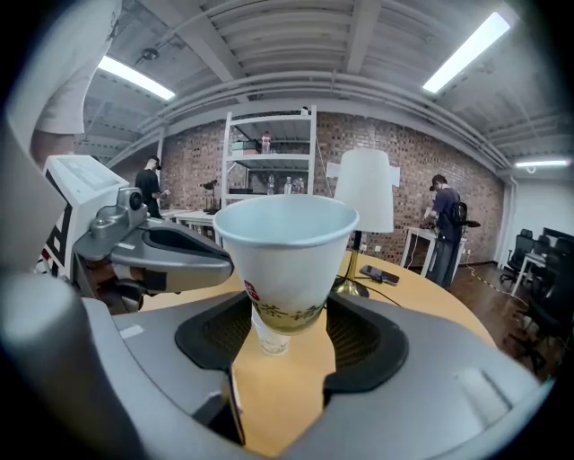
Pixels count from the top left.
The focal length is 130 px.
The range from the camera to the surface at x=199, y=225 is 2.207 meters.
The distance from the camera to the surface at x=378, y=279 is 0.414 meters.
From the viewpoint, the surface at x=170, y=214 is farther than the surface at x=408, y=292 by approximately 1.375 meters.
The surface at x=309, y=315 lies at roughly 0.088 meters from the camera.
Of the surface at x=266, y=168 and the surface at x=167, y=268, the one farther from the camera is the surface at x=266, y=168.
